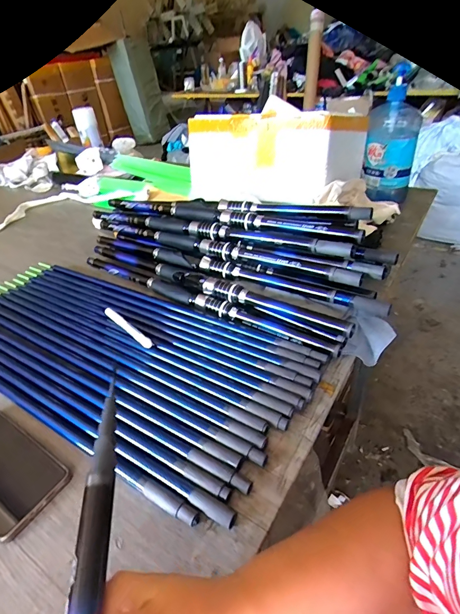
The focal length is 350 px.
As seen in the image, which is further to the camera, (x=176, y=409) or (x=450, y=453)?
(x=450, y=453)

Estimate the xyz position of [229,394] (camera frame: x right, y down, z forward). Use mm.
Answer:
(-1, 103, 419)

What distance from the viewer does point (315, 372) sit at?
16.89 inches

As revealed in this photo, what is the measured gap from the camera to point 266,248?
0.543m

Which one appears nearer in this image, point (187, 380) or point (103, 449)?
point (103, 449)

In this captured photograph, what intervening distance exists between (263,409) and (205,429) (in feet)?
0.221

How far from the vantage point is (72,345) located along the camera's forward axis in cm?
51.9

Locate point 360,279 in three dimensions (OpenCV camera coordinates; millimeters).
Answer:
(168, -36, 455)

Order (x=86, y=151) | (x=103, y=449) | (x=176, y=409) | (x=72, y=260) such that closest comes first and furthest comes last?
1. (x=103, y=449)
2. (x=176, y=409)
3. (x=72, y=260)
4. (x=86, y=151)

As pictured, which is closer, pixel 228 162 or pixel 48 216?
pixel 228 162

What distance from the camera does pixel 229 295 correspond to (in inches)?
20.77

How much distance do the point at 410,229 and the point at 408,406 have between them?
0.872 metres

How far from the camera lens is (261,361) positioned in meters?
0.454

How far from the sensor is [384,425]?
1288mm

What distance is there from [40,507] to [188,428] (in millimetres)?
156

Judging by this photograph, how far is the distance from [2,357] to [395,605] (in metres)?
0.535

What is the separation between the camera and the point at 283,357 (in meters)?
0.455

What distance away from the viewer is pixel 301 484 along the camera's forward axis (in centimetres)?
90.5

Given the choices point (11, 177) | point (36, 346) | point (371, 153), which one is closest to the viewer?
point (36, 346)

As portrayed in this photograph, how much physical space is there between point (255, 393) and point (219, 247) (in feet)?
0.839

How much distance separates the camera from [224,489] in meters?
0.329

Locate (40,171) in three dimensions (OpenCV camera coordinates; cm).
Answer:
(-65.0, -46.5, 122.0)

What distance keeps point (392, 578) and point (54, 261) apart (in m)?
0.755
